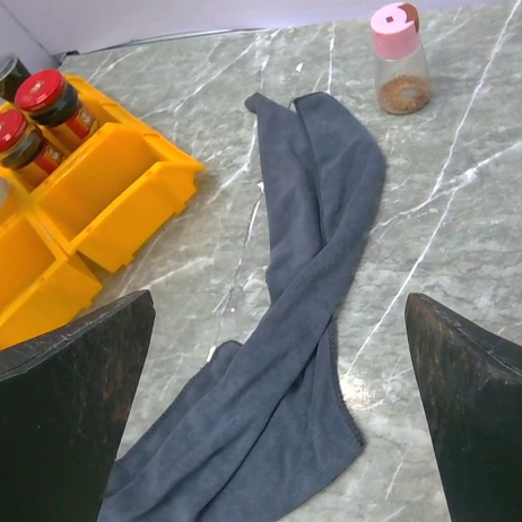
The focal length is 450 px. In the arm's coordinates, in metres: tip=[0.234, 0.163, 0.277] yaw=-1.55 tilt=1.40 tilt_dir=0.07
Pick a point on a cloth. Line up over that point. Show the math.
Cloth: at (259, 432)
Spot straight below the gripper: (394, 422)
Error right in the image ≈ -0.116 m
Error up in the image ≈ -0.006 m
Image right, in the arm's axes = (cos(yaw), sin(yaw)) = (cos(-1.55), sin(-1.55)) = (0.021, -1.000)
Image up, in the arm's axes = (-sin(yaw), cos(yaw)) = (1.000, 0.021)
Move = error right × image right + error up × image up = -0.116 × (0.021, -1.000) + (-0.006) × (1.000, 0.021) = (-0.008, 0.116) m
Target = tip + move = (0.234, 0.163) + (-0.008, 0.116) = (0.226, 0.279) m
Distance to move = √((-0.008)² + 0.116²) = 0.116 m
Lined up before moving (within 0.02 m)? 0.116 ≥ 0.02, so no
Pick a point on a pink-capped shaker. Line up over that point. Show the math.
Pink-capped shaker: at (402, 84)
Spot straight below the gripper: (394, 422)
Error right in the image ≈ 0.053 m
Error up in the image ≈ 0.339 m
Image right, in the arm's axes = (cos(yaw), sin(yaw)) = (cos(-1.55), sin(-1.55)) = (0.021, -1.000)
Image up, in the arm's axes = (-sin(yaw), cos(yaw)) = (1.000, 0.021)
Move = error right × image right + error up × image up = 0.053 × (0.021, -1.000) + 0.339 × (1.000, 0.021) = (0.340, -0.046) m
Target = tip + move = (0.234, 0.163) + (0.340, -0.046) = (0.574, 0.117) m
Distance to move = √(0.340² + (-0.046)²) = 0.343 m
Lined up before moving (within 0.02 m)? 0.343 ≥ 0.02, so no
